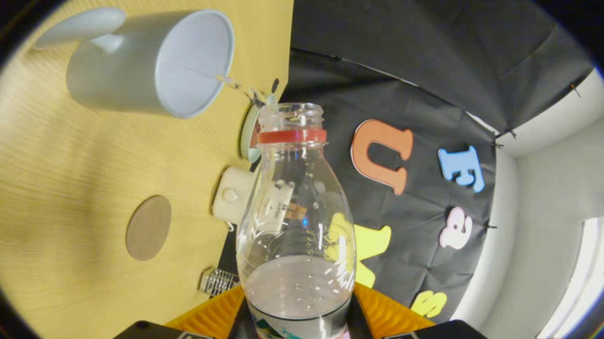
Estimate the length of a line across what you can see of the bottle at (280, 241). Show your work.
Physical size: about 5.4 cm
Edges: (237, 241), (355, 241)
Size in the image = 355 - 237 = 118 px
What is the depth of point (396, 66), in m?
0.852
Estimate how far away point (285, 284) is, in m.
0.091
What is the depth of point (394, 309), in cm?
9.2
